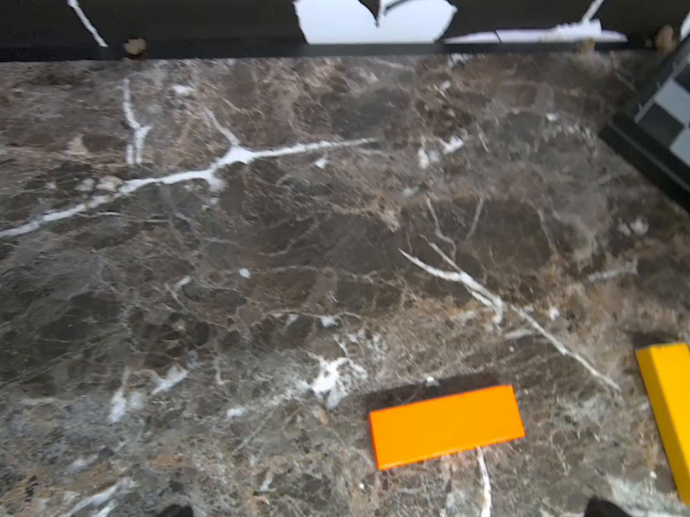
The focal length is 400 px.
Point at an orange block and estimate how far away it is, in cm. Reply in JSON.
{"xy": [442, 426], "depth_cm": 22.9}
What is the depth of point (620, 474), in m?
0.249
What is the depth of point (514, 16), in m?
0.374
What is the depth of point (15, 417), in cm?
21.3
